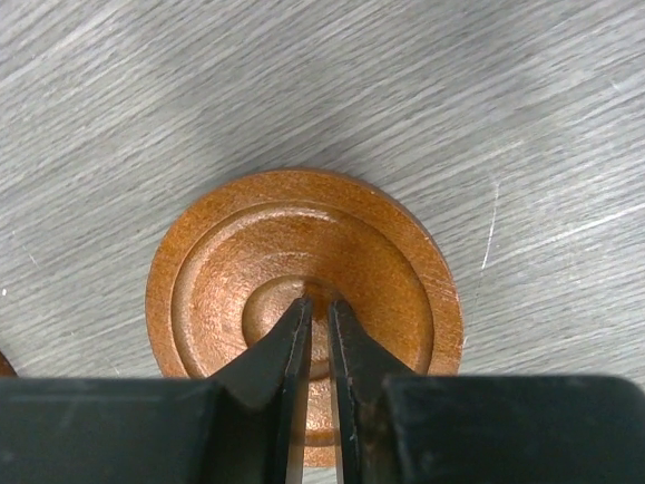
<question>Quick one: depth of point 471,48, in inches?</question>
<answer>5.0 inches.</answer>
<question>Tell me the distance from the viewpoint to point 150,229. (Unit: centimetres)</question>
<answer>16.0 centimetres.</answer>
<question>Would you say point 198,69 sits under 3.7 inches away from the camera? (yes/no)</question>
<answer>No.</answer>
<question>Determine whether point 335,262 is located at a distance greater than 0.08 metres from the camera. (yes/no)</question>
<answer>Yes.</answer>
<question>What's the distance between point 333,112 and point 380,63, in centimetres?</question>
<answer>2.0 centimetres.</answer>
